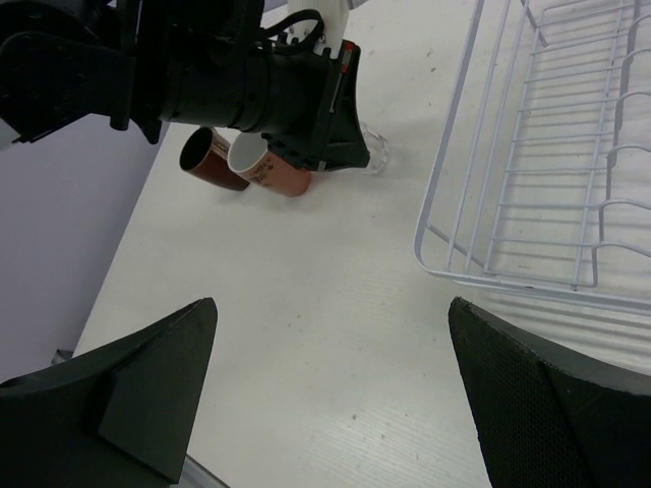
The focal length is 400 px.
If the camera pans left, does the dark brown mug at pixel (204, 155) leave the frame later or earlier than whatever is at the centre right now?
a: later
b: earlier
a: later

Where should a highlight box go to cover the dark brown mug, right or left?
a: left
b: right
a: left

Suppose a half-photo thumbnail must include the part of the dish rack at pixel (536, 205). Which half, left or right, should it show?
a: right
b: left
a: right

